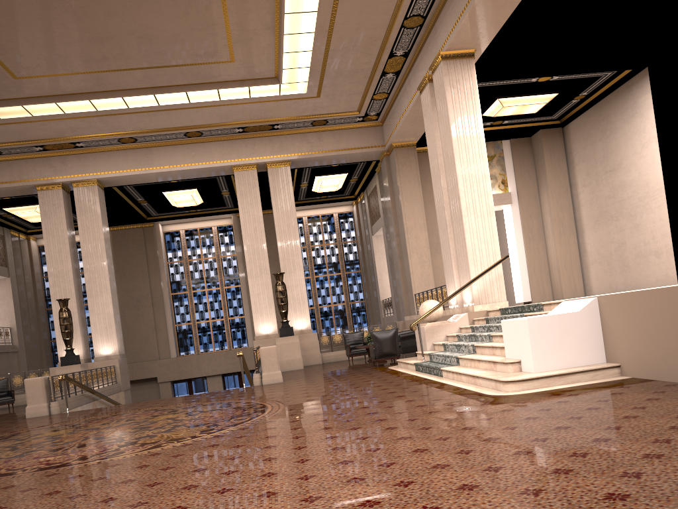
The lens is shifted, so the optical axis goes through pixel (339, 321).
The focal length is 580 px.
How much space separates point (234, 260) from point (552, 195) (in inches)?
520

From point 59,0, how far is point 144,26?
5.35ft

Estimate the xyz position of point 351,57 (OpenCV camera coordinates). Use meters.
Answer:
(0.31, -6.25, 13.85)

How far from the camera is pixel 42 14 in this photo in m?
10.7

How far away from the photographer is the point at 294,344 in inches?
645

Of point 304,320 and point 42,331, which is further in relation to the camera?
point 42,331

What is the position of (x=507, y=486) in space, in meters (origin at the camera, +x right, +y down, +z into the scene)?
(0.93, 0.91, 3.22)

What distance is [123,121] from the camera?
51.9 ft

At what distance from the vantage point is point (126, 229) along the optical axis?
2401 cm

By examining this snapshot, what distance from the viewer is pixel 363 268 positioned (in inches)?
987

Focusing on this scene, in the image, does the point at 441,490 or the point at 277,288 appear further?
the point at 277,288

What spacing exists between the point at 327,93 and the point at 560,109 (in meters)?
6.92

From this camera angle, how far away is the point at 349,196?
24808 mm

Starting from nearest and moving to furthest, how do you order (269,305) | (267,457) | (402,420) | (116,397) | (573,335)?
(267,457)
(402,420)
(573,335)
(116,397)
(269,305)

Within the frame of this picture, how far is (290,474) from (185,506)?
785 mm

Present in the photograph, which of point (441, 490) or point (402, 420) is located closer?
point (441, 490)

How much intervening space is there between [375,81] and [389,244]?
20.1ft

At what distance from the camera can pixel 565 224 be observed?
18320 millimetres

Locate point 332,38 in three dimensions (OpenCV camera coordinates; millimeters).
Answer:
(-152, -6202, 12777)

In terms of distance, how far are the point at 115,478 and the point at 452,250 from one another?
9.73 m

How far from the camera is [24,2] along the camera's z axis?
10.3m

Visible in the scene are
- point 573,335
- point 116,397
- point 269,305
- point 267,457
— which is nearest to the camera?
point 267,457

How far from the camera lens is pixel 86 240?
17366 mm
